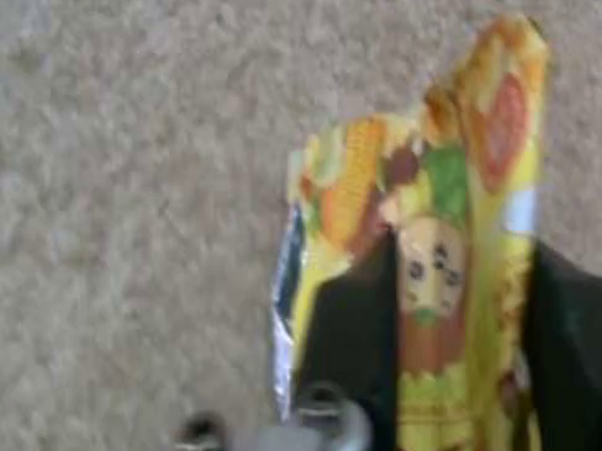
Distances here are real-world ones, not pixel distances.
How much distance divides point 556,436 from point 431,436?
3.1 centimetres

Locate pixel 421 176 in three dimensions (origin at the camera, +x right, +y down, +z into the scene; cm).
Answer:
(2.9, -0.9, 14.2)

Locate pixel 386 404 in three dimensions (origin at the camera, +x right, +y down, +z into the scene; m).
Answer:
(0.013, 0.020, 0.088)

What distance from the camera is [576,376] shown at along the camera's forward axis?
0.281 ft

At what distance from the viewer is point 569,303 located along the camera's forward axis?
3.71 inches

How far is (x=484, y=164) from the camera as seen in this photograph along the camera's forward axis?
0.122m

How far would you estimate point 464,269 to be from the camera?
0.419ft

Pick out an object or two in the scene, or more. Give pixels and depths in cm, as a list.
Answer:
- yellow wrapper (443, 330): 12.6 cm

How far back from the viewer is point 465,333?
0.405 ft

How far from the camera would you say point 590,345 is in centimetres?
8.6

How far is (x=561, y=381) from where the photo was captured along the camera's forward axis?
3.59 inches

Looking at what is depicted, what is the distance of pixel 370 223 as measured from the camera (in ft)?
0.473
